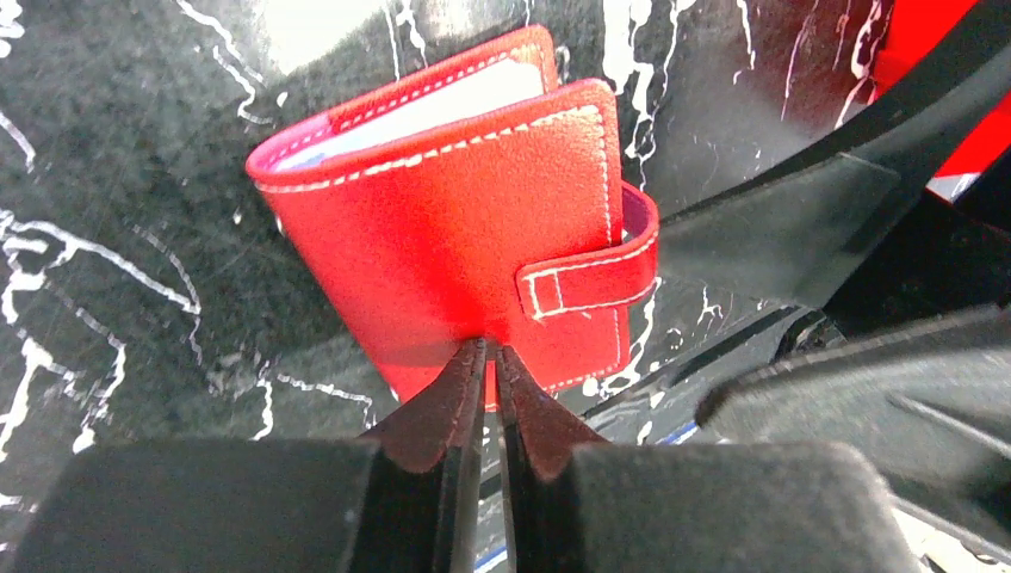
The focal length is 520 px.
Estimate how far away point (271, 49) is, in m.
0.103
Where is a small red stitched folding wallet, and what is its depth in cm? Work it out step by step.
Pixel: (465, 227)
Endpoints: (330, 301), (620, 177)
Size in pixels = sqrt((620 - 330)^2 + (301 - 177)^2) = 315 px
Real size: about 7.5 cm
Depth = focal length * real size / size in pixels = 520 * 7.5 / 315 = 12.4 cm
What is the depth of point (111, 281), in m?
0.112
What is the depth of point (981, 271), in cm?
13.7
